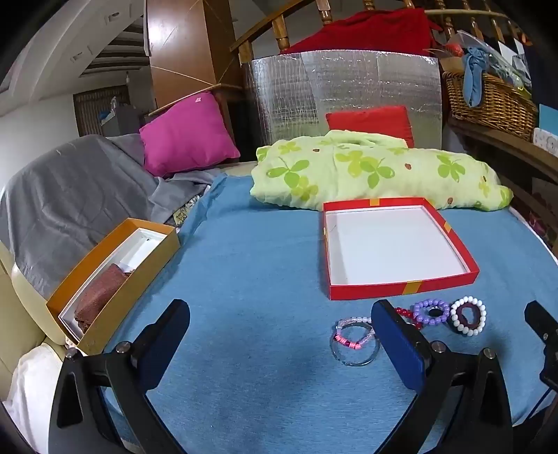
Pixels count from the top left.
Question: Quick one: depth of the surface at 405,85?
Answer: Estimated at 0.708 meters.

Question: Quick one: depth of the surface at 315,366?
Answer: Estimated at 0.223 meters.

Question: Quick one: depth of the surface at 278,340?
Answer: Estimated at 0.263 meters.

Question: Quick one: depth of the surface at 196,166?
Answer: Estimated at 0.761 meters.

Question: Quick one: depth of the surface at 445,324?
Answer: Estimated at 0.213 meters.

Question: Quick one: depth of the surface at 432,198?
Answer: Estimated at 0.434 meters.

